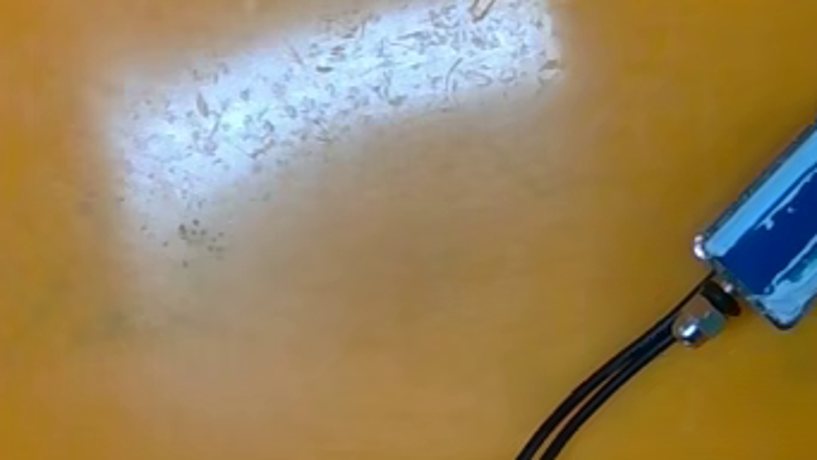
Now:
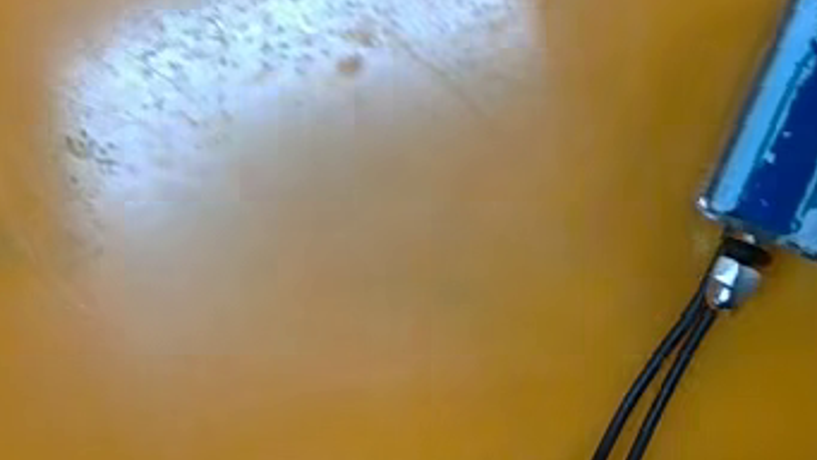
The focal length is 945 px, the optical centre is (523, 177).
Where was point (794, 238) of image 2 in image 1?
moved
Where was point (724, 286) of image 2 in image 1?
moved
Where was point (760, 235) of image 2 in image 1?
moved
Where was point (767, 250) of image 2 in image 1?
moved
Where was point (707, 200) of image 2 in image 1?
moved
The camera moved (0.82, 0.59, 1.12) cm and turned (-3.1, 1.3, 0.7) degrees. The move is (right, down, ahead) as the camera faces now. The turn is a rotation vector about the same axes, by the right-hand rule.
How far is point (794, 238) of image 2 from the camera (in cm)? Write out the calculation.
Match in image 1: it moved, so can't triangulate
Depth by eye ≈ 10.5 cm
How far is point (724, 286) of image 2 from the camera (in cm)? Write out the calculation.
Match in image 1: it moved, so can't triangulate
Depth by eye ≈ 11.4 cm
